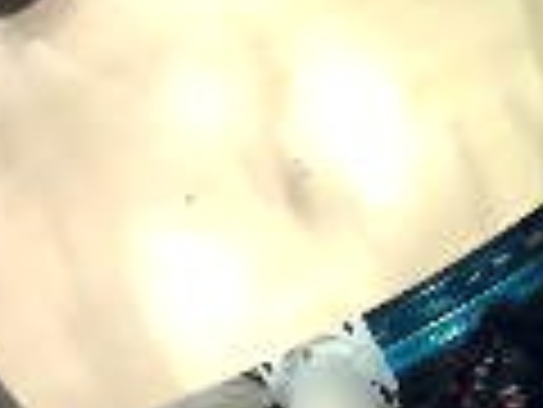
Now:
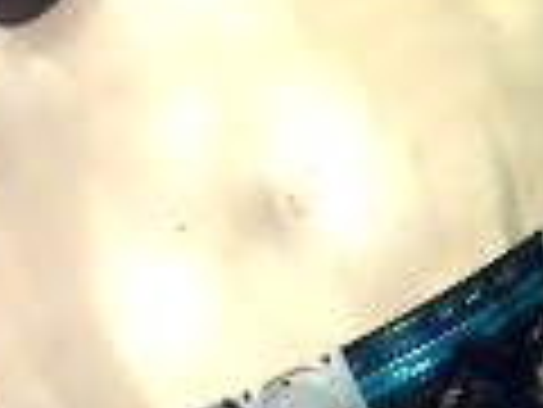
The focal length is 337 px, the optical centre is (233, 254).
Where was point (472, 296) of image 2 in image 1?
[501, 258]
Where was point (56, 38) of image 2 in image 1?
[53, 25]
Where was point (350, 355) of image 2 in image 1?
[373, 323]
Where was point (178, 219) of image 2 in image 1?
[187, 192]
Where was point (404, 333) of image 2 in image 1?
[431, 297]
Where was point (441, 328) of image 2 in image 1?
[470, 292]
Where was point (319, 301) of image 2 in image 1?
[338, 268]
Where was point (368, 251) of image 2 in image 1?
[388, 213]
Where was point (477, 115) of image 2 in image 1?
[495, 65]
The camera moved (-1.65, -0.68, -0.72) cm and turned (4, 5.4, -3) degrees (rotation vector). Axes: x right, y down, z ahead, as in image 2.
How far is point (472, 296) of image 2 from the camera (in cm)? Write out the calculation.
Same point in image 1: (501, 258)
Lens distortion: too large to triangulate
Depth ≈ 38.4 cm
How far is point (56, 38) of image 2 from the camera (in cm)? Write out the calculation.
Same point in image 1: (53, 25)
Lens distortion: too large to triangulate
Depth ≈ 27.4 cm
